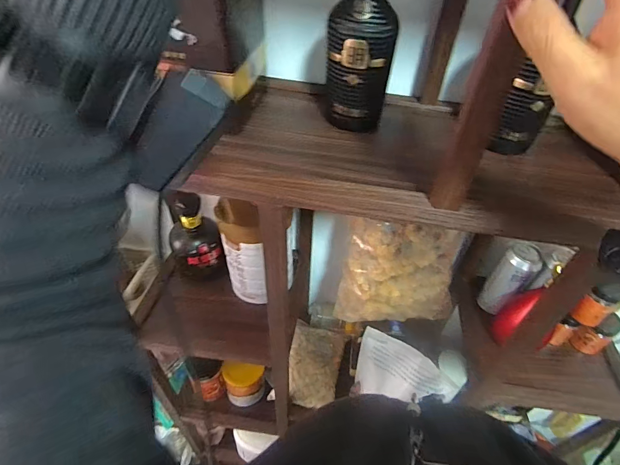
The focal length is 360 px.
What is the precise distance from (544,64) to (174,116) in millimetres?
193

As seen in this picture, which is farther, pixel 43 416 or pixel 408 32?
pixel 408 32

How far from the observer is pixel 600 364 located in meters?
0.627

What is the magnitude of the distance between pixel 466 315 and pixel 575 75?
0.627 meters

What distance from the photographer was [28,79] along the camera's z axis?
15.5cm

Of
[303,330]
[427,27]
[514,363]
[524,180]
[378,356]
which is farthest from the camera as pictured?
[303,330]

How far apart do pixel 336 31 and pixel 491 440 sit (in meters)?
0.424

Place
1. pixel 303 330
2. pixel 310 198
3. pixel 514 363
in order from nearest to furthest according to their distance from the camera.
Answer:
pixel 310 198 → pixel 514 363 → pixel 303 330

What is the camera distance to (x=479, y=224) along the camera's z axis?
34.9cm

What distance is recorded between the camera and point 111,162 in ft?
0.629

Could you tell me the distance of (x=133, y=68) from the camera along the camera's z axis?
0.572 ft

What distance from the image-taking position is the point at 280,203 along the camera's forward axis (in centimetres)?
37.9

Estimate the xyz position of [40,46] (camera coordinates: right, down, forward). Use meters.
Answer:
(-0.106, -0.074, 0.151)

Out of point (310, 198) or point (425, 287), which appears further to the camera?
point (425, 287)

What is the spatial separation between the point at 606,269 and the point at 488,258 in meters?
0.547

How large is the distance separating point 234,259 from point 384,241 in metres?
0.264

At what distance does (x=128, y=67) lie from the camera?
0.567 ft

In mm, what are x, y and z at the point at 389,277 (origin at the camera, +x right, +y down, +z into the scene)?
(139, 78, 614)

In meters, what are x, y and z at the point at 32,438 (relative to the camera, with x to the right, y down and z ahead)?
(-0.123, 0.092, 0.169)

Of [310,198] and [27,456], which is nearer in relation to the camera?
[27,456]

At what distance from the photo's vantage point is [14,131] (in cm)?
16.4

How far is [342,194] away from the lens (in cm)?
36.4

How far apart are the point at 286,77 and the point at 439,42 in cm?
22.4
